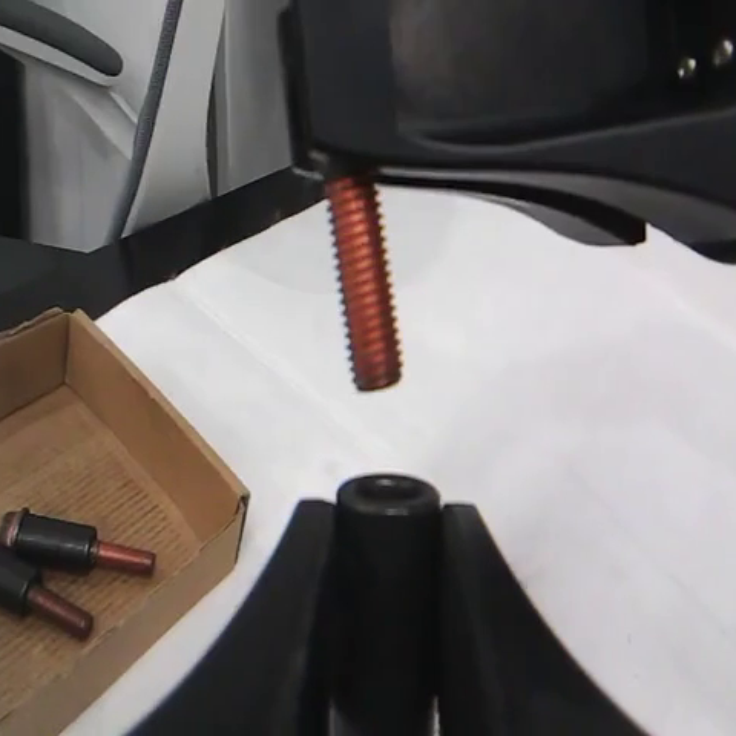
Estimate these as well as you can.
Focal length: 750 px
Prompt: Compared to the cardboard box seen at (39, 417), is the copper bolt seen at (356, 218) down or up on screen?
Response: Up.

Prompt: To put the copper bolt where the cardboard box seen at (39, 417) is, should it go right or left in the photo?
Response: Left.

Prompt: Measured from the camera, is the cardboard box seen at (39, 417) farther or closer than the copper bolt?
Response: Farther.

